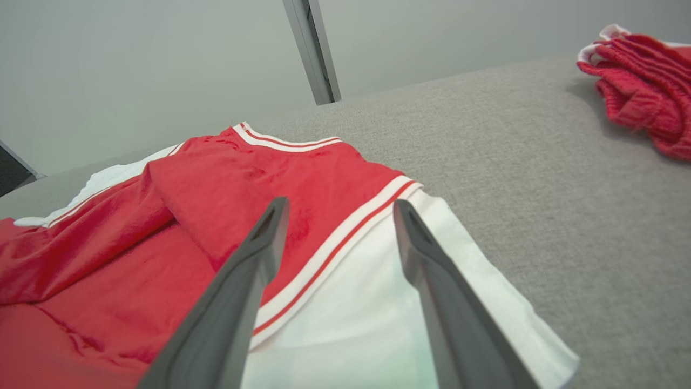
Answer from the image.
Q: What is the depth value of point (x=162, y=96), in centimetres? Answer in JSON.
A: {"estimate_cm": 64.2}
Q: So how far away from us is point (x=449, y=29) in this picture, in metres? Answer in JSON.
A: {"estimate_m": 0.528}
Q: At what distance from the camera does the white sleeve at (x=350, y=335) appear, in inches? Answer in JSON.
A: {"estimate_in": 4.6}
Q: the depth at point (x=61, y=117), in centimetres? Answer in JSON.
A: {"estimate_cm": 68.6}
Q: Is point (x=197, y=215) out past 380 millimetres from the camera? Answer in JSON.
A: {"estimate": false}
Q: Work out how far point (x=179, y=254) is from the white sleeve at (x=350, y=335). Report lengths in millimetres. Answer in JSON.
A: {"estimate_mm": 136}
